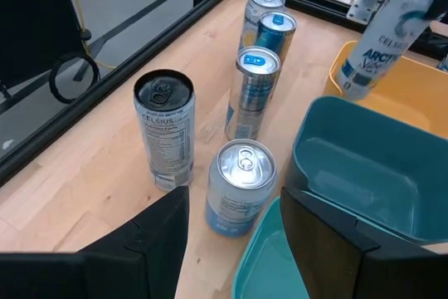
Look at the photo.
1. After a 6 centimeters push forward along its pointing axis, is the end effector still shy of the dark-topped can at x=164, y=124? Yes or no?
yes
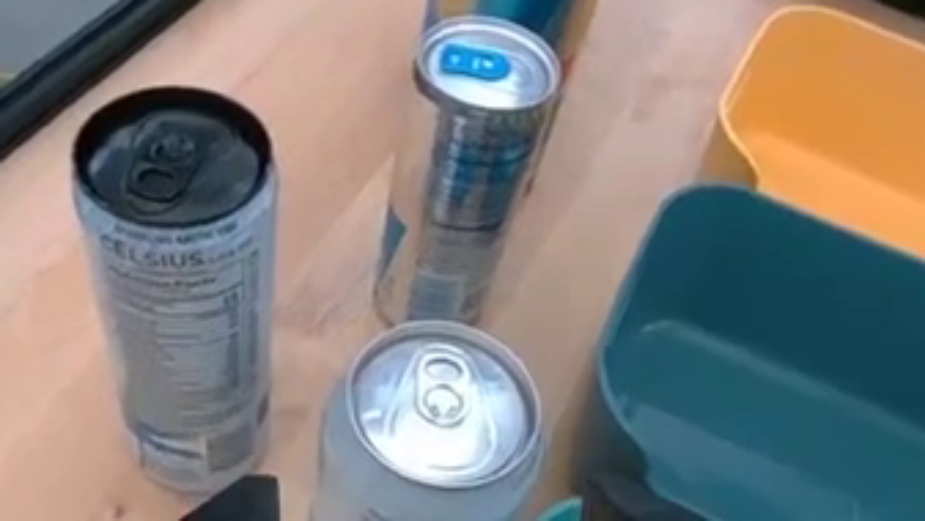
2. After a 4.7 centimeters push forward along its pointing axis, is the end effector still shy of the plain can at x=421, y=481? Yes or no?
yes
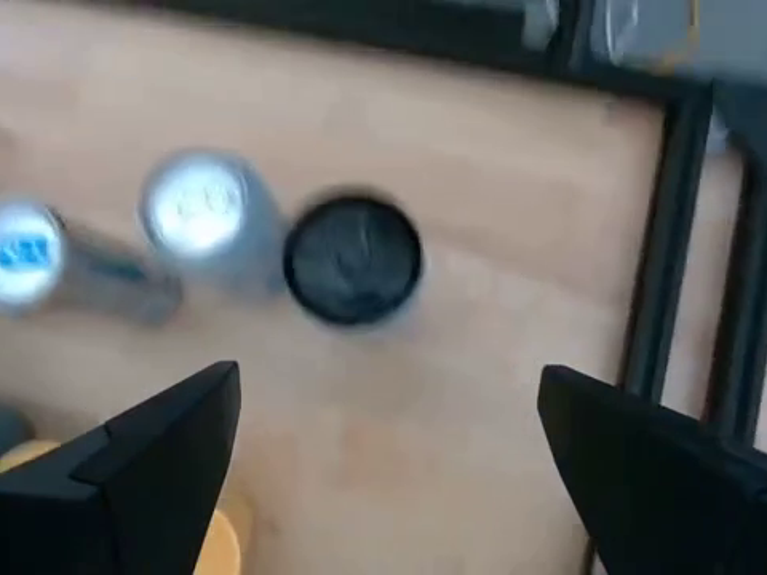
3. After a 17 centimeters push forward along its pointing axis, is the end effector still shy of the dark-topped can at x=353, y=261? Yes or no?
no
